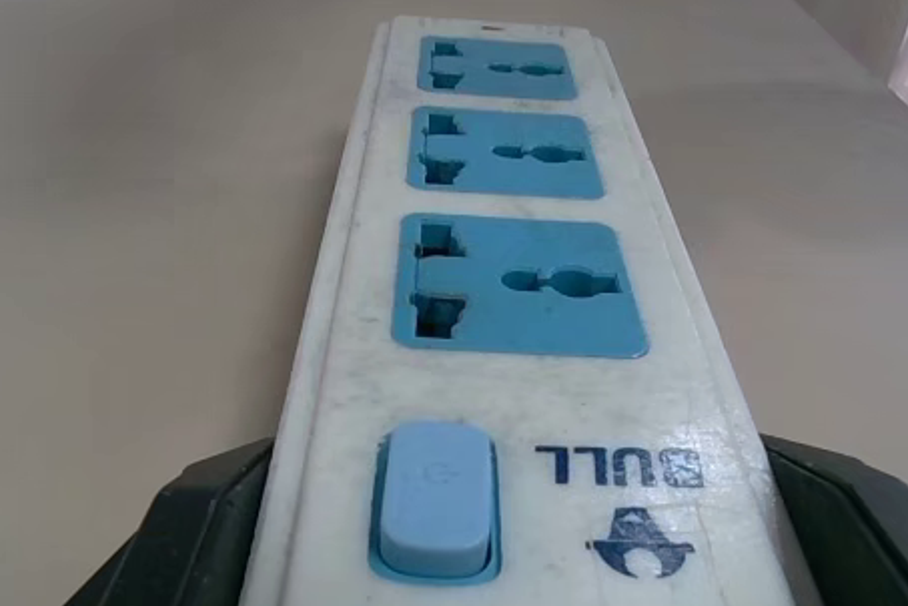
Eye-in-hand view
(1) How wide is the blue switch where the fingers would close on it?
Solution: 1.1 centimetres.
